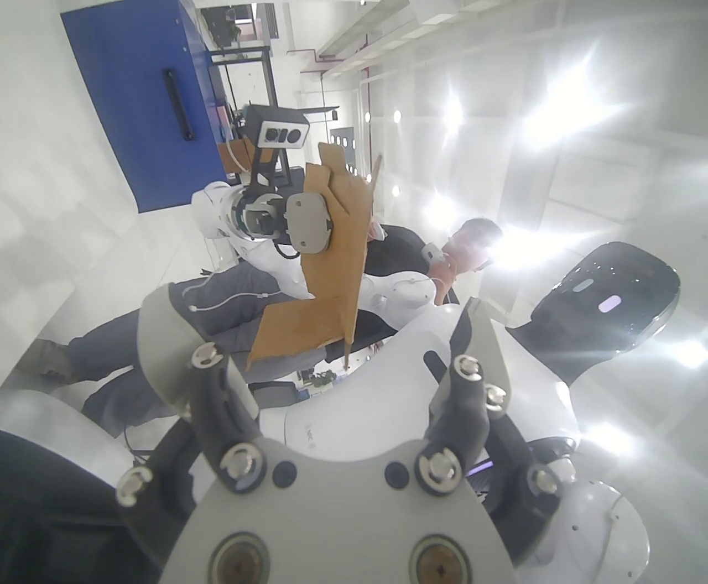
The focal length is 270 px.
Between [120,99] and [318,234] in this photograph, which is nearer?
[318,234]

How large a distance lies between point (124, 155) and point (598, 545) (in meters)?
0.976

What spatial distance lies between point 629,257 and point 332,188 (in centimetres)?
53.7

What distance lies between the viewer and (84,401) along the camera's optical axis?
1000 mm

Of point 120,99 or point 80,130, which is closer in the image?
point 80,130

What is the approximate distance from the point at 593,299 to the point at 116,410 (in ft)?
4.406

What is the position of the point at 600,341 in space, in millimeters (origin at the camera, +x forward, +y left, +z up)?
(415, -424, -82)

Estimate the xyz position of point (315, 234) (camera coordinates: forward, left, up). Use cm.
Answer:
(26.3, 2.9, 5.7)

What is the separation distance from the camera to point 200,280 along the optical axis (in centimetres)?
93.0

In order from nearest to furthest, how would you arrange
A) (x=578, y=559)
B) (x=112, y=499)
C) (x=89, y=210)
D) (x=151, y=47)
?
(x=578, y=559) → (x=89, y=210) → (x=151, y=47) → (x=112, y=499)

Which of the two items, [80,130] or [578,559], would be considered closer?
[578,559]

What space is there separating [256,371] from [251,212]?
0.663 m

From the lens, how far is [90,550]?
486 millimetres

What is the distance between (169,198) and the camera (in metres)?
0.622

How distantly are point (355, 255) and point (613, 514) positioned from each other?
41.8 centimetres

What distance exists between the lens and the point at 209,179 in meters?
0.642

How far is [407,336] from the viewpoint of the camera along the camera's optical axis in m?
0.467

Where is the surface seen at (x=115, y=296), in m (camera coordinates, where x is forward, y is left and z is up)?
(1.389, 1.244, -0.022)

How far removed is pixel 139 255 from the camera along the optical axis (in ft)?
5.664

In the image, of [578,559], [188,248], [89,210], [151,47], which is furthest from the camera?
[188,248]

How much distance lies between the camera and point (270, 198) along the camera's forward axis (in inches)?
12.71

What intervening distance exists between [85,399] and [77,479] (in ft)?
2.181

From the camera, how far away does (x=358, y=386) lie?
18.01 inches
